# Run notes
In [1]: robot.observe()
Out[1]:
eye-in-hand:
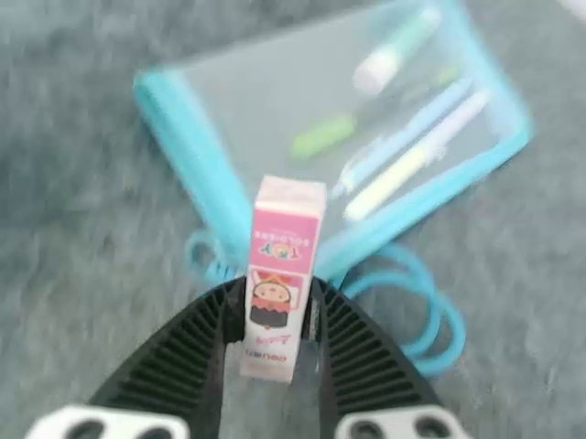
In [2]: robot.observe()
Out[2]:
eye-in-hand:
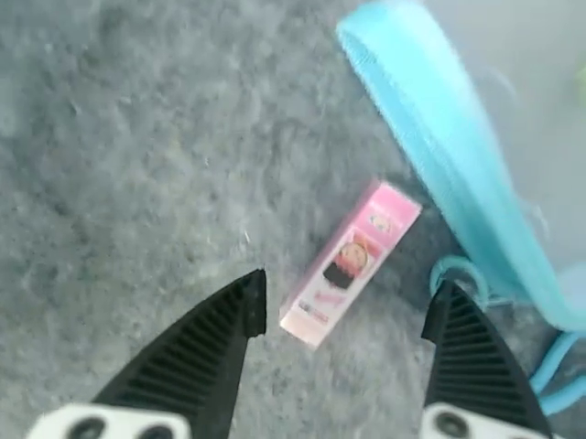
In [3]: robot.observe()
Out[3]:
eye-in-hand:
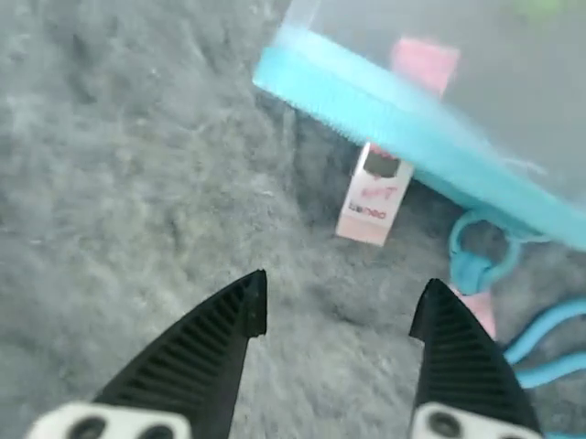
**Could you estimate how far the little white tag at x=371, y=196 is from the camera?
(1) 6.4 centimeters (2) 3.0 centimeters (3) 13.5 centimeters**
3

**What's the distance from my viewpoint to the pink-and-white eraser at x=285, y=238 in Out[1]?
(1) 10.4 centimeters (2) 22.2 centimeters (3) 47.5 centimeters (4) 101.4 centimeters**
1

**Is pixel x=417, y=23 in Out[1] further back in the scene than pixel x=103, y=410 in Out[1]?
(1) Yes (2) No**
1

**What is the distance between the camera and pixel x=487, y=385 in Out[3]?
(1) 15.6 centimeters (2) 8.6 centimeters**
2

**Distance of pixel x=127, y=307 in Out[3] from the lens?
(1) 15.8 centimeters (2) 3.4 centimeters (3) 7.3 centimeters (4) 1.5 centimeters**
1

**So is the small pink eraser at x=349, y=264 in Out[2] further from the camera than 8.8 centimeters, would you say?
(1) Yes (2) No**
1

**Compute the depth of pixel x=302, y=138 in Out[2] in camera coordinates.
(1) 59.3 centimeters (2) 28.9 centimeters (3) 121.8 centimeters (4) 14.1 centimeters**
4

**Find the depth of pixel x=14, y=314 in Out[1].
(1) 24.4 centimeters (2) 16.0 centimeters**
2

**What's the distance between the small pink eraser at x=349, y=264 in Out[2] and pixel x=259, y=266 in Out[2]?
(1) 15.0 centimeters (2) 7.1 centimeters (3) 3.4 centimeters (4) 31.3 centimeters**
3

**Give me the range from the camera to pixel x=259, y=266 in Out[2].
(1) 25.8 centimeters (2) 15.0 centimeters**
2

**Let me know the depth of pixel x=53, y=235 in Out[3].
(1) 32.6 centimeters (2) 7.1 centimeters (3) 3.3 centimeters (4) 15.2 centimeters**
4

